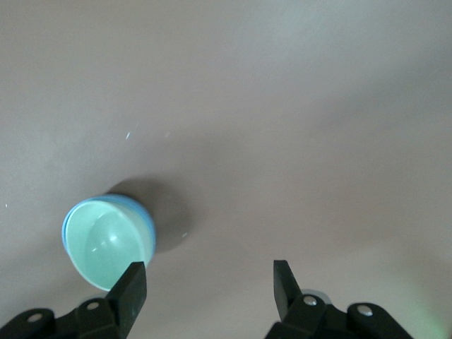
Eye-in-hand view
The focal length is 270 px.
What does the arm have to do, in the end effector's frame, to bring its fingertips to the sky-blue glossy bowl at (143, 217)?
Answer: 10.6 cm left, 3.3 cm down and 22.1 cm forward
